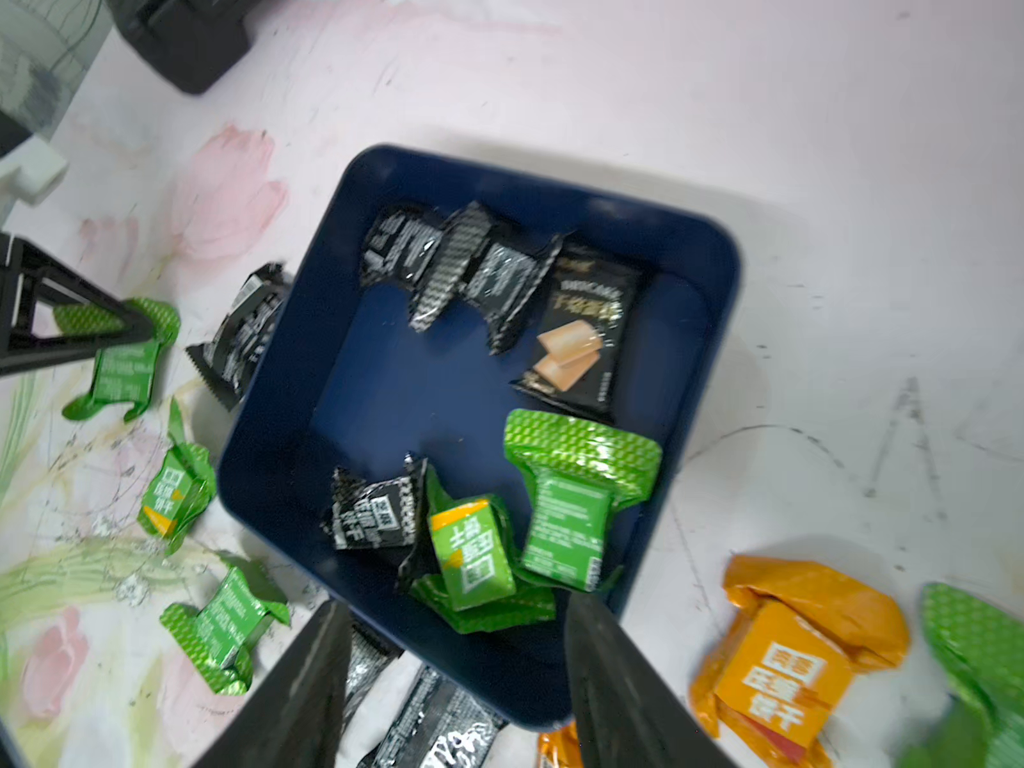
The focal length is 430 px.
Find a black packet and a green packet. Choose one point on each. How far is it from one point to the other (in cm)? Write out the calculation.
Black packet: pixel (594, 283), depth ~ 20.9 cm
Green packet: pixel (589, 468), depth ~ 19.1 cm
Difference across the image ~ 8.0 cm
Depth difference = 20.9 - 19.1 = 1.8 cm
Straight-line distance = sqrt(difference across the image**2 + depth difference**2) = sqrt(8.0**2 + 1.8**2) = 8.2 cm
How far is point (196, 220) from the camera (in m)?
0.330
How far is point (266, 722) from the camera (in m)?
0.063
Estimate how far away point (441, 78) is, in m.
0.283
